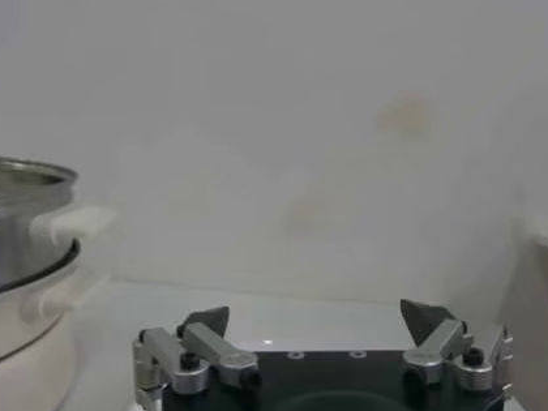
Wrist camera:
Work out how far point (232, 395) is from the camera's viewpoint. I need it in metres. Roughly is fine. 0.14 metres
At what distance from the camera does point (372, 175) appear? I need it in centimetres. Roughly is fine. 72 centimetres
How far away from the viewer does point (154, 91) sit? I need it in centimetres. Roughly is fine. 72 centimetres
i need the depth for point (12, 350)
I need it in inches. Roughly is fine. 14 inches
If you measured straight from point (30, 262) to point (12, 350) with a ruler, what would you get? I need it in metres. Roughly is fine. 0.07 metres
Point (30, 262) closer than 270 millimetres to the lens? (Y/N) N
